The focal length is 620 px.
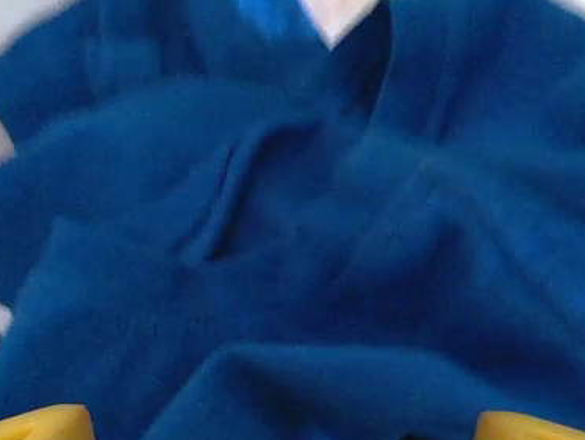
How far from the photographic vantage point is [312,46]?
0.836ft

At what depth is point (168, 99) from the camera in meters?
0.215

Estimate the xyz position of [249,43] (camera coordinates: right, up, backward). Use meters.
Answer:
(-0.017, 0.071, -0.246)

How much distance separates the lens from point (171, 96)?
0.217m

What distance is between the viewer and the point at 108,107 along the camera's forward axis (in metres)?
0.210

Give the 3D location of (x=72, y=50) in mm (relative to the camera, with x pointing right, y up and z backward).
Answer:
(-82, 63, -228)

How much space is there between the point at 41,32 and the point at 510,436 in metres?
0.214

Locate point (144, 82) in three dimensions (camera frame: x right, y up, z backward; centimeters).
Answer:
(-5.6, 5.2, -23.1)

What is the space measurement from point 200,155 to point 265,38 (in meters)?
0.070

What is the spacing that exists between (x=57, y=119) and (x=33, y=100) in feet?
0.035

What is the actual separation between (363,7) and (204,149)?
12.6cm

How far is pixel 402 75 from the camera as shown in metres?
0.194

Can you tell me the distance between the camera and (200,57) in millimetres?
240

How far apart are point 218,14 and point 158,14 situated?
2.4cm

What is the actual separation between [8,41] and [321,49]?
123mm

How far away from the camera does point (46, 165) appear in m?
0.197

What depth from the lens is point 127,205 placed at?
0.649 feet

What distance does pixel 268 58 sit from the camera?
0.246m
